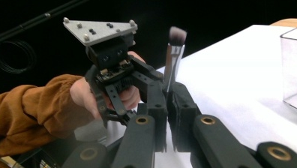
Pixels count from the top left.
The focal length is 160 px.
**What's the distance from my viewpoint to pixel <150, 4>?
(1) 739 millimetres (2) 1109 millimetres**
(1) 739 millimetres

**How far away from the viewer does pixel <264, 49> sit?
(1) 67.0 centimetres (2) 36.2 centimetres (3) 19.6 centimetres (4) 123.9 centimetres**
(2) 36.2 centimetres

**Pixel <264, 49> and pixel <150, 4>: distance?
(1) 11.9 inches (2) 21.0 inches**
(2) 21.0 inches

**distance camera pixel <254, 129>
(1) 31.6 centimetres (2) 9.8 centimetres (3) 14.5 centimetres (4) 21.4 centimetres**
(4) 21.4 centimetres

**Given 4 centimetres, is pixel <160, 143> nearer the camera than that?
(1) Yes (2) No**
(2) No

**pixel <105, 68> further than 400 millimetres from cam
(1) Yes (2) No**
(2) No

